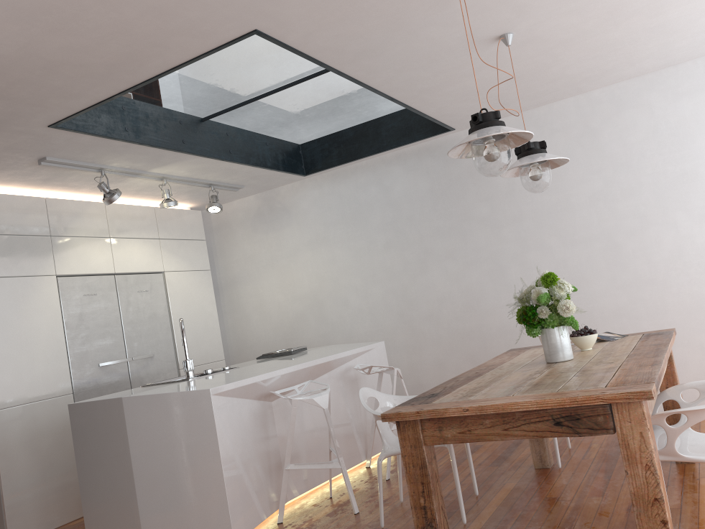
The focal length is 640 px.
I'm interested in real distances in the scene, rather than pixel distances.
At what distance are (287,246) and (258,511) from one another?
3132 millimetres

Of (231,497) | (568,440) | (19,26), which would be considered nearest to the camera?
(19,26)

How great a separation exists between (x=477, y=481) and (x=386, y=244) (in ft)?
8.15

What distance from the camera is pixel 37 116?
352 centimetres

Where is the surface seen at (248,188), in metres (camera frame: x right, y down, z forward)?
(-1.01, -0.74, 6.18)

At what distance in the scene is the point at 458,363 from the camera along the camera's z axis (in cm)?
547

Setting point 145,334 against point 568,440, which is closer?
point 568,440

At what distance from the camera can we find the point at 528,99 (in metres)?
4.86

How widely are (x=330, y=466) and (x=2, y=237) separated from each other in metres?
2.90

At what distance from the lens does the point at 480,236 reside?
537 cm

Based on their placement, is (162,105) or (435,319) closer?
(162,105)

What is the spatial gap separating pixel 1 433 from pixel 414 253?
3.46 meters

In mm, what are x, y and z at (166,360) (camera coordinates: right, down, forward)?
(-1676, 864, 5725)

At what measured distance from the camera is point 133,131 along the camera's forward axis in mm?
4223

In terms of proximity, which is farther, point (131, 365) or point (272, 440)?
point (131, 365)

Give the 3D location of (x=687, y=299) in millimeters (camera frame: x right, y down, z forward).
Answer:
(2428, 253, 4630)

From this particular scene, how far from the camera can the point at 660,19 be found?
12.2 feet

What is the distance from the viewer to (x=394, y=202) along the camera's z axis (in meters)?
5.74

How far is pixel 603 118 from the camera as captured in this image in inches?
192

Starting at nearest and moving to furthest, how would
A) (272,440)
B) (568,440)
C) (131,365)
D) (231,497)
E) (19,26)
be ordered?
(19,26)
(231,497)
(272,440)
(568,440)
(131,365)

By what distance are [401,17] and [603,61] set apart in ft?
6.15

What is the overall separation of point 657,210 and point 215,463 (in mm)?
3578

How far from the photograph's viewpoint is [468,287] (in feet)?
17.8
